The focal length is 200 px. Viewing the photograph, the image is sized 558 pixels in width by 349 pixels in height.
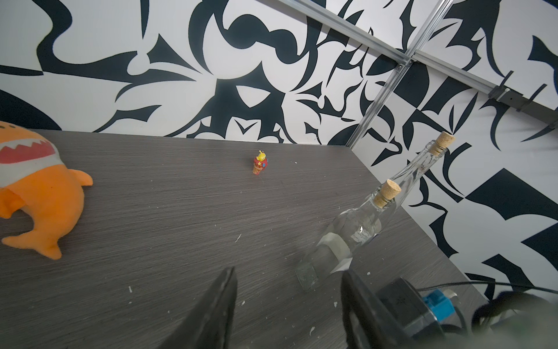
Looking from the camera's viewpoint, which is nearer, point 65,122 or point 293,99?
point 65,122

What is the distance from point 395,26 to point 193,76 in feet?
2.28

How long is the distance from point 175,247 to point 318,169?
52.3 centimetres

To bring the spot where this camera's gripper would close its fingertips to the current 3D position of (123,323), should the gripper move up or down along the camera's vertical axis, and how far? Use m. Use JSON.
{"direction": "down", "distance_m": 0.154}

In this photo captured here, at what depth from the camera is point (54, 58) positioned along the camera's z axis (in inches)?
15.02

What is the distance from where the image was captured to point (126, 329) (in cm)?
27.0

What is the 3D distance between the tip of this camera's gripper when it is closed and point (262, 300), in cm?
32.0

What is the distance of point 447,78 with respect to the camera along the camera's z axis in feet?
2.29

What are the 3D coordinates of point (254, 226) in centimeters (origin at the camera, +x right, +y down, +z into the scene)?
(-7.0, 13.0, 46.1)

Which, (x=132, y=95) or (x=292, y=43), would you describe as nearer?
(x=132, y=95)

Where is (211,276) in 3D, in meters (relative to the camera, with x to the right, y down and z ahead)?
(-0.133, 0.185, 0.354)

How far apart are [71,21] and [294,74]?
51.5cm

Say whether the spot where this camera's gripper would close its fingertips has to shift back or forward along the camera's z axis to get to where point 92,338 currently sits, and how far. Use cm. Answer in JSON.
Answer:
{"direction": "forward", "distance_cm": 15.9}

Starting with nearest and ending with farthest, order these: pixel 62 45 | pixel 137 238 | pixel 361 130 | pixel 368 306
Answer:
pixel 368 306 → pixel 137 238 → pixel 62 45 → pixel 361 130

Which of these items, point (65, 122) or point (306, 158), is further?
point (306, 158)

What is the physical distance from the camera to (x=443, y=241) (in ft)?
2.39

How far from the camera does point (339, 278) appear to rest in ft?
1.48

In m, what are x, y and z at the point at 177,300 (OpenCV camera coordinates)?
(-0.171, 0.200, 0.312)

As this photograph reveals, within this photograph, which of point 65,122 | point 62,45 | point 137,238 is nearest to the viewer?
point 137,238

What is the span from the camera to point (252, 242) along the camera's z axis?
429 mm

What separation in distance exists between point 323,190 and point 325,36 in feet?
1.49

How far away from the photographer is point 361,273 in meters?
0.48

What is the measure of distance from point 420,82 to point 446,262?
0.62m

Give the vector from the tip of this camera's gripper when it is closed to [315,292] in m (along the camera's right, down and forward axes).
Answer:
(0.064, 0.193, 0.309)

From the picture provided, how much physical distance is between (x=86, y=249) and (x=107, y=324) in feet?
0.39

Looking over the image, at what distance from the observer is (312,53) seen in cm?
62.3

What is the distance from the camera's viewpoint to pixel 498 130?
0.60 meters
